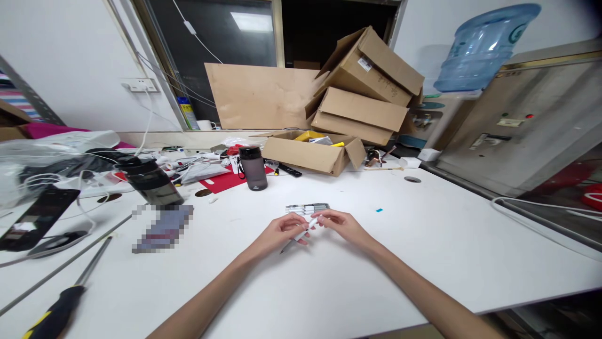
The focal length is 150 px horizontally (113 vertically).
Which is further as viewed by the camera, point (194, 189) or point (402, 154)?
point (402, 154)

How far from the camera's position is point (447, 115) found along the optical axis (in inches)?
31.94

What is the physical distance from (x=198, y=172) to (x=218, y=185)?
4.62 inches

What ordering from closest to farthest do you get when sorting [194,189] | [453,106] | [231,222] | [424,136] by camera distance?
[231,222]
[194,189]
[453,106]
[424,136]

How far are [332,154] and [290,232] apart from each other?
0.40 meters

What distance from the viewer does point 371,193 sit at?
0.57 metres

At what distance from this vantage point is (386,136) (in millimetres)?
823

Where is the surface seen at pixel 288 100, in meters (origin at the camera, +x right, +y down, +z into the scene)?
(-0.137, -0.640, 1.065)

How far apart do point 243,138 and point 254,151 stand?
61.0cm

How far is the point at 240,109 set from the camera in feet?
3.48

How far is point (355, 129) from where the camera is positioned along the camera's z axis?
825 mm

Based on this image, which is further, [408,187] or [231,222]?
[408,187]

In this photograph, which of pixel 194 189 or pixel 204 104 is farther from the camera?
pixel 204 104

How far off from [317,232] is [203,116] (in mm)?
1301

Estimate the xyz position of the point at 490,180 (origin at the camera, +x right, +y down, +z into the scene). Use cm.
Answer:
(73.7, 6.7, 59.0)

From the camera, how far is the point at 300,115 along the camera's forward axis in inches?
44.36

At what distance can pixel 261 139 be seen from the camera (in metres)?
1.09

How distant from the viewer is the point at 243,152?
480mm

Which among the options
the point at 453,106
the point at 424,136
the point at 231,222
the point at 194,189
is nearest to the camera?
the point at 231,222

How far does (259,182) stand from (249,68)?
1.01m

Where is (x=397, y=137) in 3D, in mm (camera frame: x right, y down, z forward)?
(700, -311, 1140)

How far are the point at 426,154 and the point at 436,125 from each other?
258 millimetres

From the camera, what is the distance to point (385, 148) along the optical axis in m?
1.12
